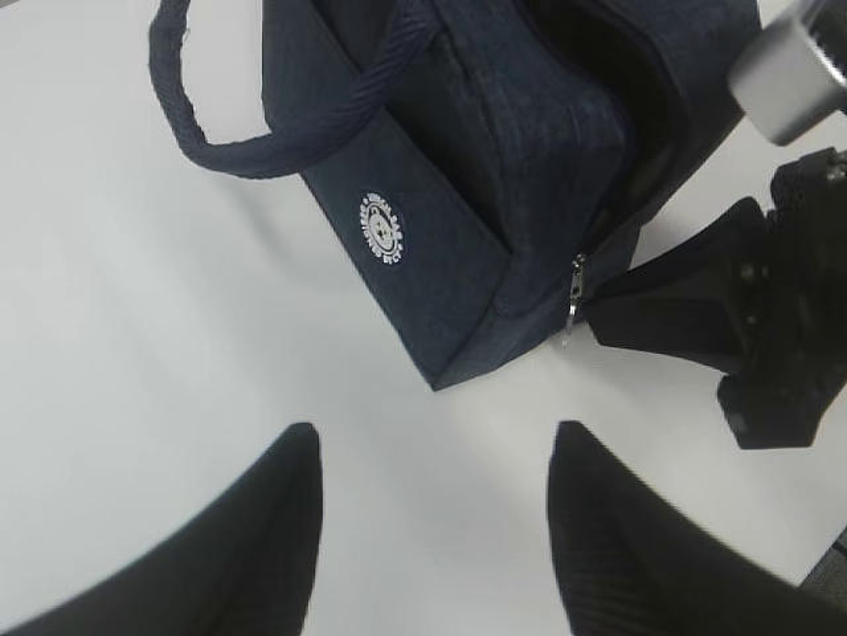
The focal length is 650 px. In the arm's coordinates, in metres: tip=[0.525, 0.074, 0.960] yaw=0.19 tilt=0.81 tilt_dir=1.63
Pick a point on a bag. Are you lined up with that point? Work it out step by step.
Bag: at (450, 174)
Going straight down, the gripper lands at: (375, 552)
Error right in the picture: about 0.011 m
Error up in the picture: about 0.104 m
Picture right, in the arm's axes = (cos(yaw), sin(yaw)) = (cos(0.19), sin(0.19)) = (0.982, 0.189)
Picture up, in the arm's axes = (-sin(yaw), cos(yaw)) = (-0.189, 0.982)
Move = error right * picture right + error up * picture up = 0.011 * (0.982, 0.189) + 0.104 * (-0.189, 0.982) = (-0.009, 0.104) m
New position = tip + move = (0.525, 0.074) + (-0.009, 0.104) = (0.516, 0.178) m
Distance to move = sqrt((-0.009)^2 + 0.104^2) = 0.104 m
Lined up (within 0.02 m)? 0.104 >= 0.02, so no
